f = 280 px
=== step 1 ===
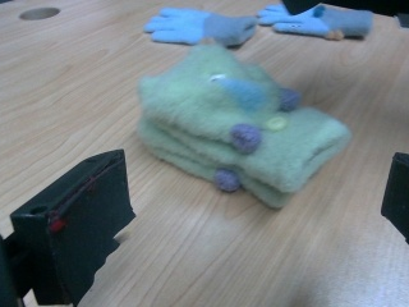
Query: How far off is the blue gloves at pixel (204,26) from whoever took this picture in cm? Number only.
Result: 31.2
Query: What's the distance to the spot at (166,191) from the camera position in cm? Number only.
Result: 16.6
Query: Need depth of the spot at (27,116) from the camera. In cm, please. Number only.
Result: 22.8
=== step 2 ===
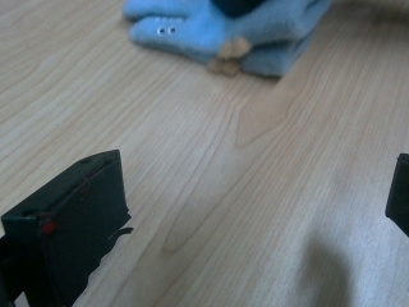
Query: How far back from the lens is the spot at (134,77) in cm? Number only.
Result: 16.6
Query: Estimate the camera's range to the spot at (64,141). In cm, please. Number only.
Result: 14.1
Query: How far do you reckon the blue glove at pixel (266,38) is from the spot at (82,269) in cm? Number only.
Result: 12.8
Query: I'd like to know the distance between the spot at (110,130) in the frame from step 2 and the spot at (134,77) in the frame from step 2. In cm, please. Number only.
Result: 4.0
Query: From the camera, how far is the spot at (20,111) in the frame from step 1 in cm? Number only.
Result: 23.3
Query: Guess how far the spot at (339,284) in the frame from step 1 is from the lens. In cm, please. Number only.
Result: 12.1
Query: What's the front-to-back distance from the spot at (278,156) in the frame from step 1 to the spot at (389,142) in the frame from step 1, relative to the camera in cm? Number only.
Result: 4.5
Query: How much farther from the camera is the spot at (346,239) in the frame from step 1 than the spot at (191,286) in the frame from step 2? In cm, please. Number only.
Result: 3.4
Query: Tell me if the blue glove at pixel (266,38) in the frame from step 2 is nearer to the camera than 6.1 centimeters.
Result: No.
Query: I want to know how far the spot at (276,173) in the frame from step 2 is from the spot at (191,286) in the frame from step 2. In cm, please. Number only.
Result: 6.0
